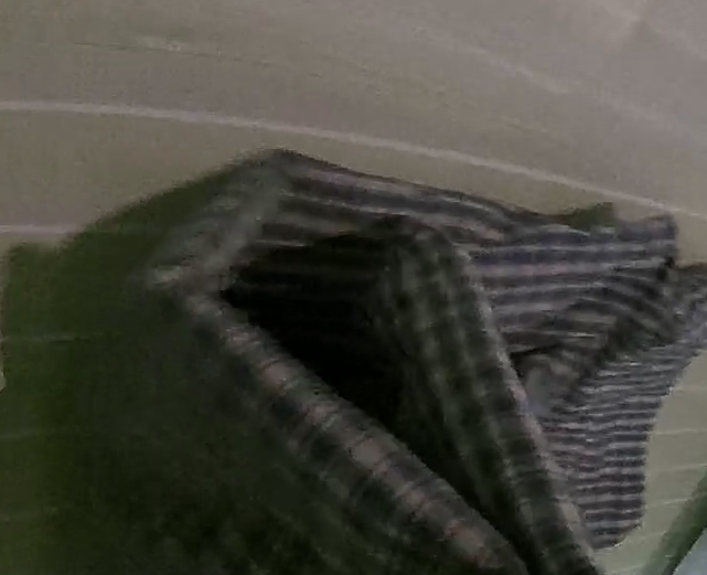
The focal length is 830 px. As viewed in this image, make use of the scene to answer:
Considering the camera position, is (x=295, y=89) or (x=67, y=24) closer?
(x=67, y=24)

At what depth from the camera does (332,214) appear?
0.862ft

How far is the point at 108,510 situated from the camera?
12.54 inches

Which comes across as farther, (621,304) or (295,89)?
(621,304)

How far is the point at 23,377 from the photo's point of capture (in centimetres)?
27.6

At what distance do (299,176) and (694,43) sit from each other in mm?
197

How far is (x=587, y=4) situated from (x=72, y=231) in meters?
0.204

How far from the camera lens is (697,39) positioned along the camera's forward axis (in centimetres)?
34.1

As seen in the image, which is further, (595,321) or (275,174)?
(595,321)

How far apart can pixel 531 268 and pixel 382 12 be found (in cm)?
12.1

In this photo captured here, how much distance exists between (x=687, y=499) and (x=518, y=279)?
40.6 centimetres

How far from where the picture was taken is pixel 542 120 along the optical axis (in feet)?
1.087

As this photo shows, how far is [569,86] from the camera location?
326 millimetres

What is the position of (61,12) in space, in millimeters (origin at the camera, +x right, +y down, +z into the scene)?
(-87, -83, 222)

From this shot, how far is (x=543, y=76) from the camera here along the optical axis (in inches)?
12.51

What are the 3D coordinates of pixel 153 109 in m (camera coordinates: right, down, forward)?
(-0.064, -0.058, 0.253)

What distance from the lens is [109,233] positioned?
0.873 ft

